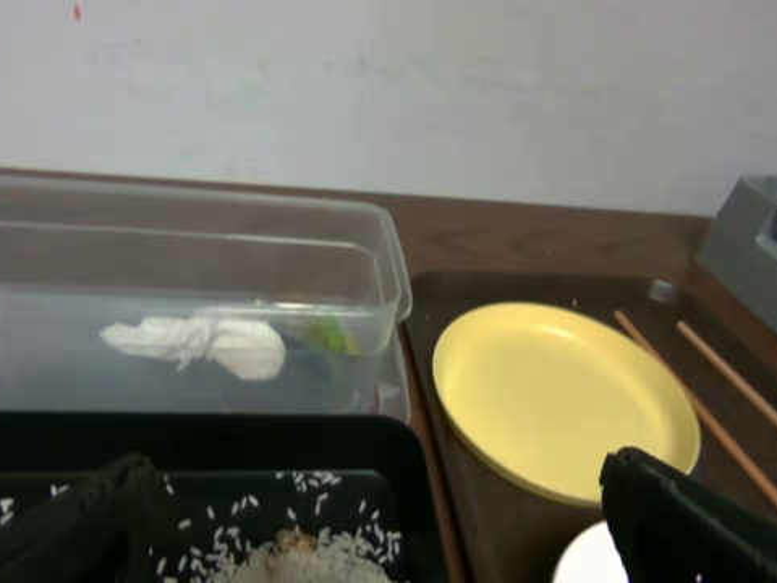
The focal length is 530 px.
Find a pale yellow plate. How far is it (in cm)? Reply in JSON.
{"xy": [556, 394], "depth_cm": 38.9}
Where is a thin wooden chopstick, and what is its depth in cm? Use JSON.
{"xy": [771, 493], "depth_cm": 33.7}
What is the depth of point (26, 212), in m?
0.356
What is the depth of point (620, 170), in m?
0.657
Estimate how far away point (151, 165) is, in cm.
58.7
